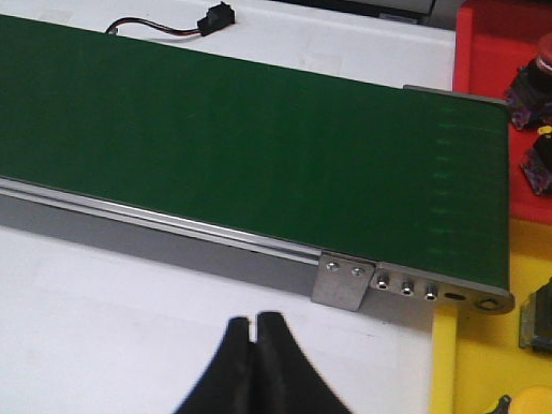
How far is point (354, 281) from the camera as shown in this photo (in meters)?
0.336

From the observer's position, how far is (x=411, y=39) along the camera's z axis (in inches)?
21.15

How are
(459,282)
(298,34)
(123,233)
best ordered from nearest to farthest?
(459,282) < (123,233) < (298,34)

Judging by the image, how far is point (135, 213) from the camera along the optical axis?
332 millimetres

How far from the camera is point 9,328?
35.6 cm

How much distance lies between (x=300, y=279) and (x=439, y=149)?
0.434 ft

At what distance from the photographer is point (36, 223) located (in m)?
0.404

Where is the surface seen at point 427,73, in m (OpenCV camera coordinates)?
(0.143, -0.126, 0.511)

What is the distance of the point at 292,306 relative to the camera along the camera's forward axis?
37.5 centimetres

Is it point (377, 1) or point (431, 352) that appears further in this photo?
point (377, 1)

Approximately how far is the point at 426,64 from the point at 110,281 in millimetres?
353

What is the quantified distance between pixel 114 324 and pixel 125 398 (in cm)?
5.2

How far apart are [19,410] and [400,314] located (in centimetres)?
25.8

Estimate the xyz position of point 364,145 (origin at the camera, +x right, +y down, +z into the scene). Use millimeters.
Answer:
(61, -42, 366)

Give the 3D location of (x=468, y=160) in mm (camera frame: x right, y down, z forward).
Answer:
(129, -31, 362)

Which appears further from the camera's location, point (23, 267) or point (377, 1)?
point (377, 1)

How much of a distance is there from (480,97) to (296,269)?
0.183 metres

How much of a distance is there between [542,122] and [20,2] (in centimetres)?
52.4

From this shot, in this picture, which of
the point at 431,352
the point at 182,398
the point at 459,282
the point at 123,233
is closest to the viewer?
the point at 459,282

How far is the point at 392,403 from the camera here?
1.118 ft

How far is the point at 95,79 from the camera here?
0.391 metres

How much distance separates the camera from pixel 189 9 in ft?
1.818

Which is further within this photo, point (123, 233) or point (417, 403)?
point (123, 233)
